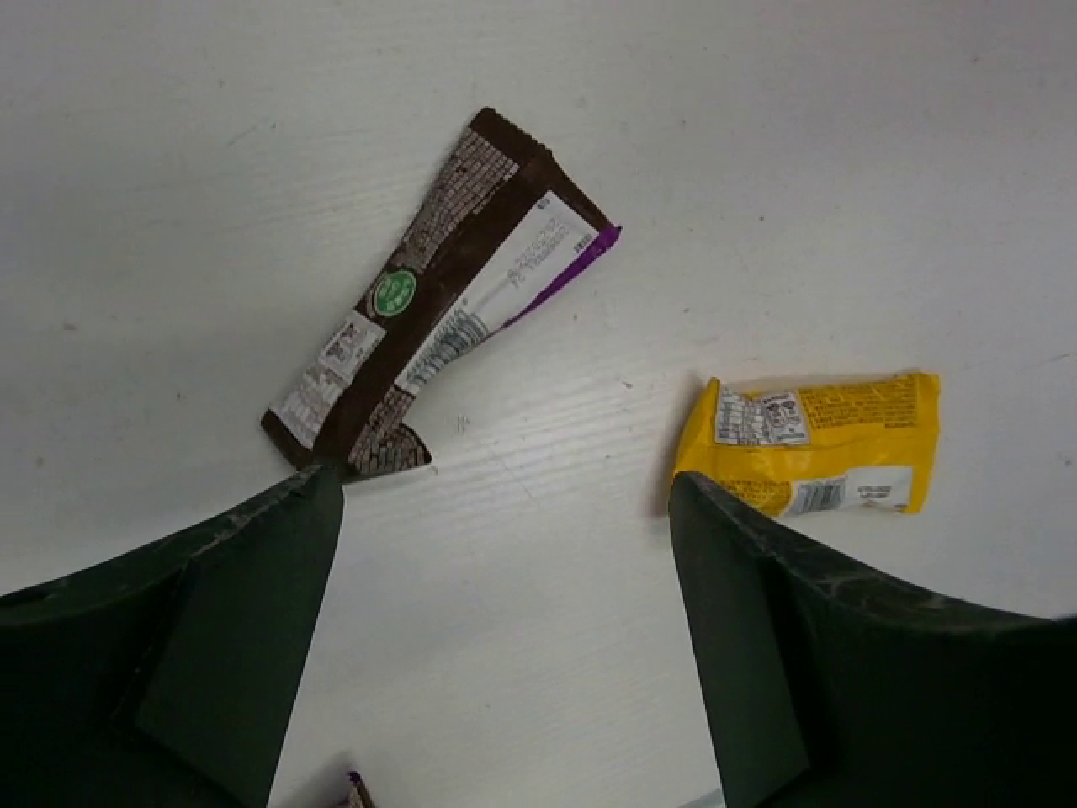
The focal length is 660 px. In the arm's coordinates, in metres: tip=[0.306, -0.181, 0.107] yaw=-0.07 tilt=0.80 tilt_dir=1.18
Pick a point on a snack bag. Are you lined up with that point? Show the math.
Snack bag: at (828, 446)
Going straight down, the gripper lands at: (432, 424)
Error right in the image ≈ 0.152 m
Error up in the image ≈ -0.011 m
Image right, in the arm's axes = (cos(yaw), sin(yaw)) = (cos(-0.07), sin(-0.07)) = (0.998, -0.070)
Image up, in the arm's axes = (-sin(yaw), cos(yaw)) = (0.070, 0.998)
Move = error right × image right + error up × image up = 0.152 × (0.998, -0.070) + (-0.011) × (0.070, 0.998) = (0.151, -0.022) m
Target = tip + move = (0.306, -0.181) + (0.151, -0.022) = (0.457, -0.203) m
Distance to move = √(0.151² + (-0.022)²) = 0.153 m
Lined up (within 0.02 m)? 0.153 ≥ 0.02, so no
